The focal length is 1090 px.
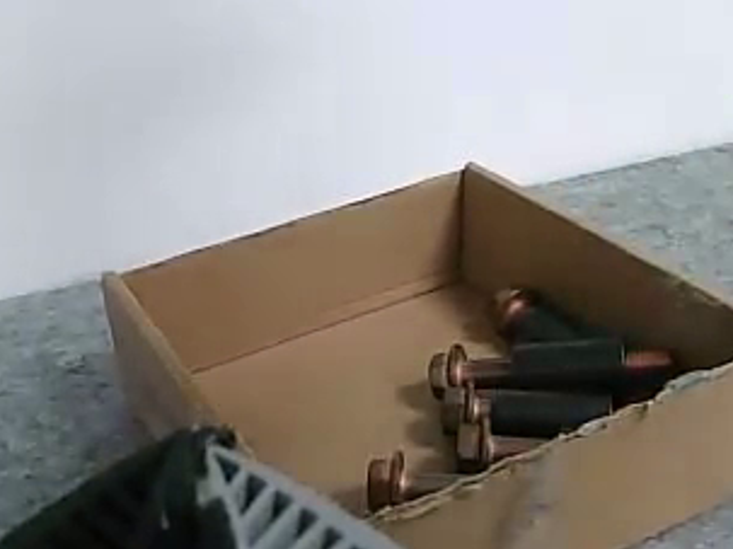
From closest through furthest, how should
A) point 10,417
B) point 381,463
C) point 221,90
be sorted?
point 381,463, point 10,417, point 221,90

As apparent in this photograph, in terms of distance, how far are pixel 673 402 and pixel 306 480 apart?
0.372ft

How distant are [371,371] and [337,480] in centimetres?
6.0

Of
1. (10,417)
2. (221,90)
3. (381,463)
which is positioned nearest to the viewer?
(381,463)

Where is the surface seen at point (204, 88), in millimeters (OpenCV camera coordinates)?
(-68, -79, 456)

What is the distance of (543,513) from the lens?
28.0 centimetres

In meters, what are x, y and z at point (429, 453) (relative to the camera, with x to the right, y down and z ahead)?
(0.020, 0.056, 0.345)

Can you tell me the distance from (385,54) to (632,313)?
17.7 cm

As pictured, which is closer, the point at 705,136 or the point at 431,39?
the point at 431,39

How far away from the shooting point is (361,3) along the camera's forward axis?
1.519 feet

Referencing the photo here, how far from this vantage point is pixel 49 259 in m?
0.47

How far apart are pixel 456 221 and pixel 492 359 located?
3.29 inches

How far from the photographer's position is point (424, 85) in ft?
1.60

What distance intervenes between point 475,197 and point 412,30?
98 millimetres

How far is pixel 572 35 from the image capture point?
50.2 centimetres

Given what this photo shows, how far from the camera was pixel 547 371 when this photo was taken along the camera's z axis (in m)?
0.35

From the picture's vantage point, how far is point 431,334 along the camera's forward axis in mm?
409

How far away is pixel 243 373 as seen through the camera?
1.286 feet

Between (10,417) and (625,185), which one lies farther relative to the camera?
(625,185)

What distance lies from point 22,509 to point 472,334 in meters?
0.17

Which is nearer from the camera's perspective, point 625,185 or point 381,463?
point 381,463

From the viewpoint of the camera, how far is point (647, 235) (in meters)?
0.47

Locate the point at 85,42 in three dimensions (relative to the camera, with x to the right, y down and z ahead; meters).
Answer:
(-0.113, -0.094, 0.432)
